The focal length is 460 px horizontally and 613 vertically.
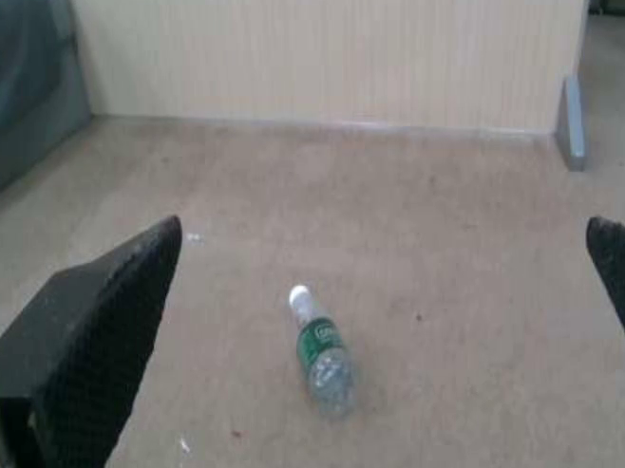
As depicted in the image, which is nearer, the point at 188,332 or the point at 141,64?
the point at 188,332

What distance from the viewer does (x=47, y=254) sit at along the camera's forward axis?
855 mm

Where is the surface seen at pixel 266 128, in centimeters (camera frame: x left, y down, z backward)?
(11.4, -19.9, -118.1)

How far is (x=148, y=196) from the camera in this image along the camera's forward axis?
97.5 cm

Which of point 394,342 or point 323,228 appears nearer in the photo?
point 394,342

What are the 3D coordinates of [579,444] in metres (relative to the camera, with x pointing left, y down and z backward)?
(-0.296, 0.175, -0.493)

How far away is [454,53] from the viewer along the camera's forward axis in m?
1.034

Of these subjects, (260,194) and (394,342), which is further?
(260,194)

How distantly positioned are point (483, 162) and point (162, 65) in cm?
82.6

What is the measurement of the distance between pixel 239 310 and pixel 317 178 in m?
0.344

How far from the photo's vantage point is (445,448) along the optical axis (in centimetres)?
50.8

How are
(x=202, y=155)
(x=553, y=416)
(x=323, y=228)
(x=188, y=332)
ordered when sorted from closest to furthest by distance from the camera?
(x=553, y=416)
(x=188, y=332)
(x=323, y=228)
(x=202, y=155)

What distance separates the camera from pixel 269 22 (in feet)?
3.639

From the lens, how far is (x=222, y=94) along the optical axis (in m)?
1.227

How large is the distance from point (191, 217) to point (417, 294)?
0.456m

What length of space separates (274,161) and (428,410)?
0.616 meters

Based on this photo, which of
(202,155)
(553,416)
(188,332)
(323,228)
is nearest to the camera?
(553,416)

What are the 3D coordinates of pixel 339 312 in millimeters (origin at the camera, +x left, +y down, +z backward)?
(-41, 87, -681)

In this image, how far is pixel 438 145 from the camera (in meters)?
1.041

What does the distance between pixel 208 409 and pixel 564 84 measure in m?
0.910

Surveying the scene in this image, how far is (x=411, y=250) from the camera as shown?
0.773 m

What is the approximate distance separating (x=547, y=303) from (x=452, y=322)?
0.146 meters

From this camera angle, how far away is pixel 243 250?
81.3 centimetres
